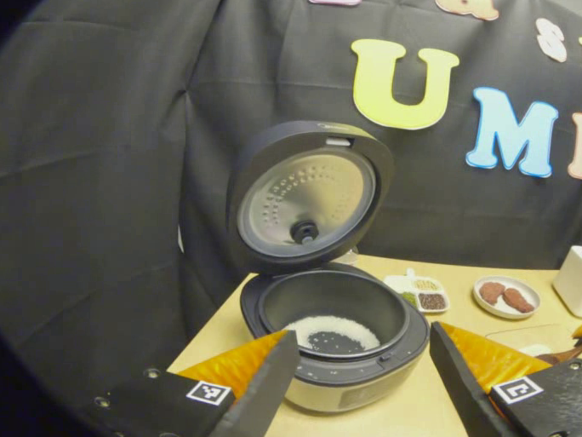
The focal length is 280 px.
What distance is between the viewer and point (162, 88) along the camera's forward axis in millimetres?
681

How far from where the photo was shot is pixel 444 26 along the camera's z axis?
564mm

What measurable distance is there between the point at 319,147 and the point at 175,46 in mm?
756

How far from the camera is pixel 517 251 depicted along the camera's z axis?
0.77 m

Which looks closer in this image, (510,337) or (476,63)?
(510,337)

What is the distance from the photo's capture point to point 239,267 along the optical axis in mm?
978

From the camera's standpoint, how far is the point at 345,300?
1.497ft

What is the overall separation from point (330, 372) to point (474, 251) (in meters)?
0.83

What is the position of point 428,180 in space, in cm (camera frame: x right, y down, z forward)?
(42.8, -13.6, 76.6)

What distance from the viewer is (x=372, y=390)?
0.26 metres

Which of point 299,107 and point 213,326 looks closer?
point 213,326

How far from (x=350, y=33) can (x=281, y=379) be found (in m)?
0.94

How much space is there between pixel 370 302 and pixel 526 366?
37.6cm

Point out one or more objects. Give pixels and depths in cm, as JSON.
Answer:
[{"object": "rice cooker", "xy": [334, 333], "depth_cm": 43.6}]

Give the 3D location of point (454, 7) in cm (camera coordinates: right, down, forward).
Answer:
(48.5, -82.2, 51.7)

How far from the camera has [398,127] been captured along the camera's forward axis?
0.73 m

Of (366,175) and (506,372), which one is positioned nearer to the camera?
(506,372)

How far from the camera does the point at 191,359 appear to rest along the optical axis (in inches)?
16.14
